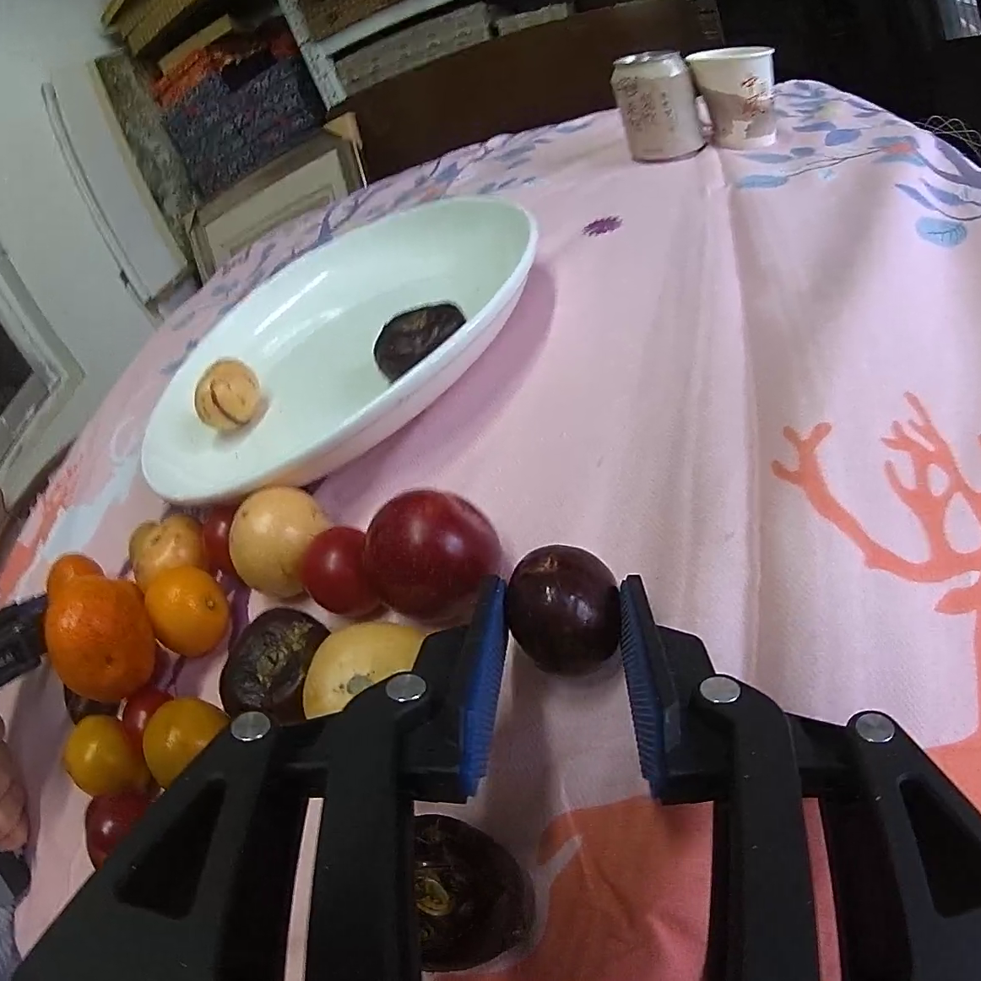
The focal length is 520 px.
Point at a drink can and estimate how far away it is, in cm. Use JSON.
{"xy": [653, 83], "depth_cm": 31.6}
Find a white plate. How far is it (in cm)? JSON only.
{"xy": [306, 331], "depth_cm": 31.0}
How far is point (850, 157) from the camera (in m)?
0.28
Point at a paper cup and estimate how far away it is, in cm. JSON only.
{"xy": [732, 79], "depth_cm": 30.5}
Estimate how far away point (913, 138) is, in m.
0.27
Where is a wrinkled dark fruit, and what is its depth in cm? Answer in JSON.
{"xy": [414, 334], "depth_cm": 20.8}
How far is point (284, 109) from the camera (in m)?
1.02
